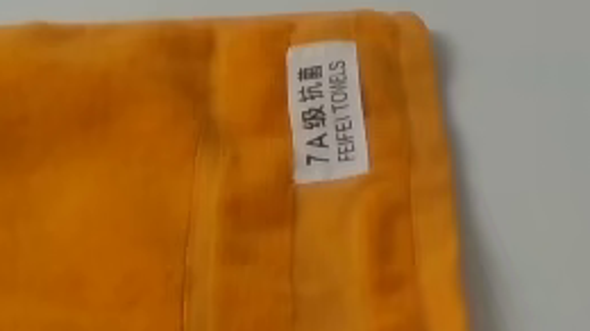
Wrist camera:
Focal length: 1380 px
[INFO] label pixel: (325, 109)
